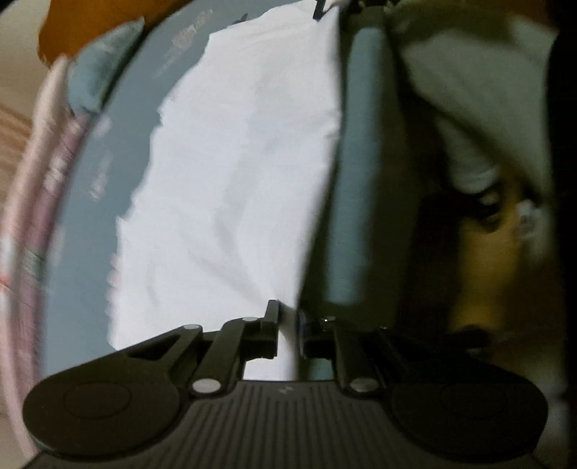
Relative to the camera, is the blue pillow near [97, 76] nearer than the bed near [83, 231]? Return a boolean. False
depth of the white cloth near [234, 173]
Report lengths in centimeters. 20.6
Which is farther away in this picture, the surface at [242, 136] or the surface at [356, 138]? surface at [242, 136]
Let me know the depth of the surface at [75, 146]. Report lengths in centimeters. 69.1
